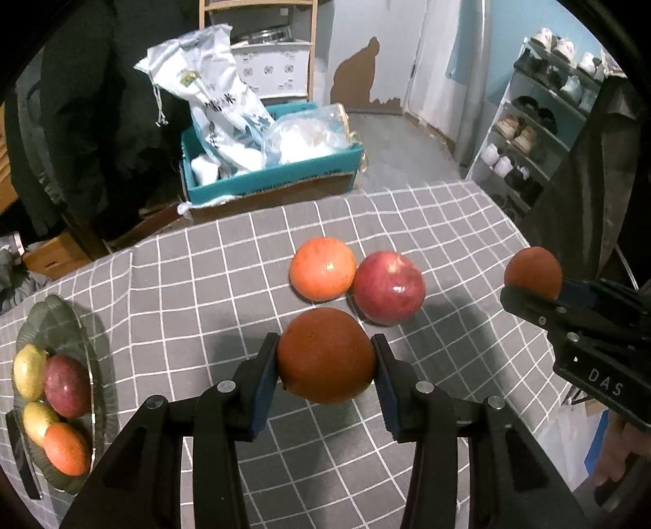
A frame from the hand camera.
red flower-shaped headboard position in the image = no red flower-shaped headboard in this image
red apple in frame = yep
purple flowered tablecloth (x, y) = not found
the checked tablecloth at (204,285) depth = 25.3 cm
teal cardboard box position in the image = (277,179)
